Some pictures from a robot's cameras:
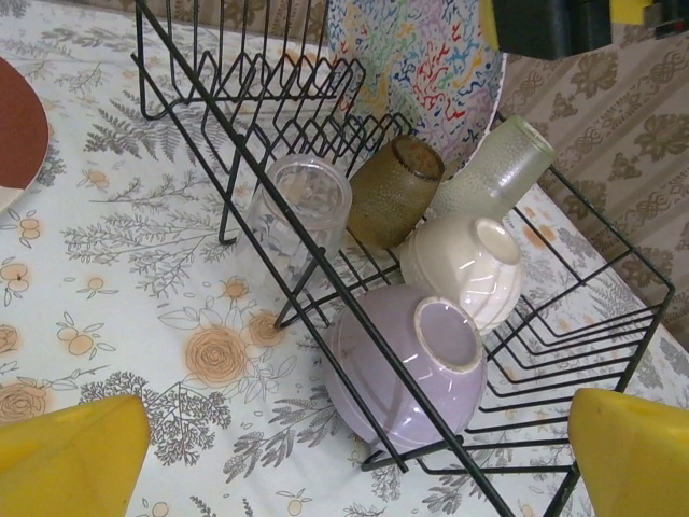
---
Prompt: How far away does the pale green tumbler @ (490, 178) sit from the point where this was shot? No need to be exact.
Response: About 399 millimetres.

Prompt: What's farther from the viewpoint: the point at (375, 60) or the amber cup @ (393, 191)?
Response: My answer is the point at (375, 60).

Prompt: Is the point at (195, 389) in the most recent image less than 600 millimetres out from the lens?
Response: yep

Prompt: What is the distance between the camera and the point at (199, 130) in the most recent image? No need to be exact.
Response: Roughly 394 millimetres from the viewpoint.

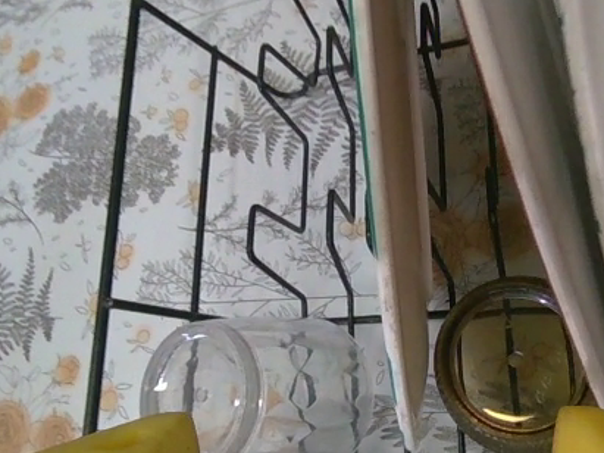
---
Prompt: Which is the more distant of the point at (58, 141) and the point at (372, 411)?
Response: The point at (58, 141) is further.

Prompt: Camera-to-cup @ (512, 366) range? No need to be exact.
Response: About 265 millimetres.

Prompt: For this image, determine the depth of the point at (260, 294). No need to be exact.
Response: Around 336 millimetres.

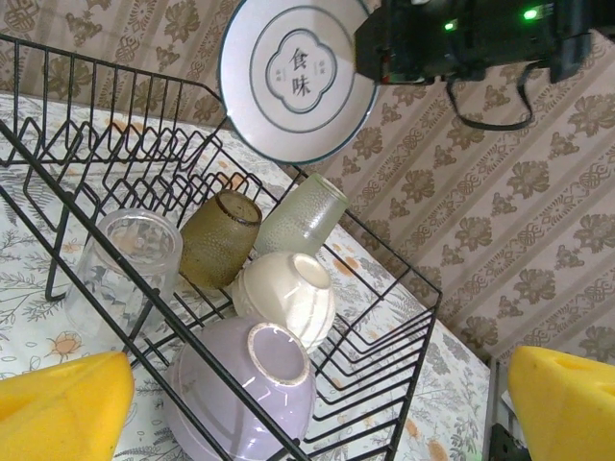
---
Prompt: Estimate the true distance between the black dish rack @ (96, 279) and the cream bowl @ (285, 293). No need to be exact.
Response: approx 160 millimetres

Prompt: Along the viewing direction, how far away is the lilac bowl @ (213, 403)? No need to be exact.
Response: It's roughly 231 millimetres from the lens.

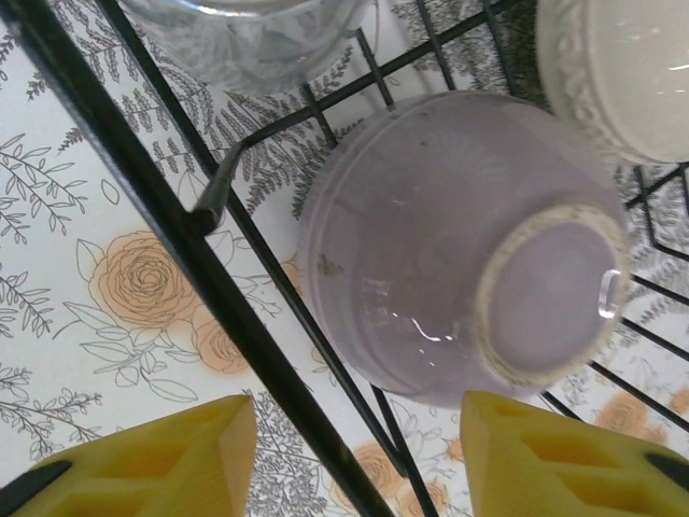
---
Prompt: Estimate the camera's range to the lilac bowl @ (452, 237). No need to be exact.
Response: Depth: 105 millimetres.

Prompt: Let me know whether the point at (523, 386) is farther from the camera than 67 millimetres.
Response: yep

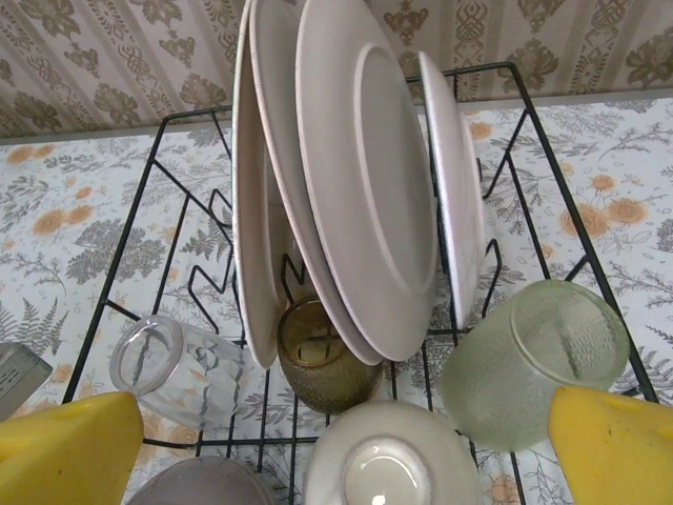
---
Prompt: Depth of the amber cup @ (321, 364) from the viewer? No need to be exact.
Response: About 244 millimetres.

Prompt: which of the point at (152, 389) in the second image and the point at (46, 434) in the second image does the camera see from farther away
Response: The point at (46, 434) in the second image, it's more distant.

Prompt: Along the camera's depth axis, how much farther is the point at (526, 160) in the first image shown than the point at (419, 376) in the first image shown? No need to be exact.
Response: It's 147 millimetres deeper.

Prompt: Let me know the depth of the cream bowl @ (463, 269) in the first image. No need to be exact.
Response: 329 millimetres or so.

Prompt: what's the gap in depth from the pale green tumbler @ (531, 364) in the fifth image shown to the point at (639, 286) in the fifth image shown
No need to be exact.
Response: The point at (639, 286) in the fifth image shown sits 148 millimetres further back.

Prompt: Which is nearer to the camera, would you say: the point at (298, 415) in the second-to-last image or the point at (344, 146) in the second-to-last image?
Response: The point at (298, 415) in the second-to-last image, it seems.

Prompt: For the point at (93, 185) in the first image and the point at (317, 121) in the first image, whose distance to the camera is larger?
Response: The point at (317, 121) in the first image is the more distant one.

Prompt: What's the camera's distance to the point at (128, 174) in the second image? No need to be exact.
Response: Estimated at 403 millimetres.

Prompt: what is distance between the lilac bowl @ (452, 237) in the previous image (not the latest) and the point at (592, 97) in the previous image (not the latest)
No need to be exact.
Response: About 96 millimetres, straight-line.

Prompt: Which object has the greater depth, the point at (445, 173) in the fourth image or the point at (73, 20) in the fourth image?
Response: Farther: the point at (73, 20) in the fourth image

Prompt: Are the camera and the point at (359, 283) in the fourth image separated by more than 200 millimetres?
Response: nope

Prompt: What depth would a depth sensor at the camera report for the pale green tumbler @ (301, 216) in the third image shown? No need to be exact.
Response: About 443 millimetres from the camera.

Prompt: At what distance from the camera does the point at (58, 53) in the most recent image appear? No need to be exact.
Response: It's 539 millimetres away.

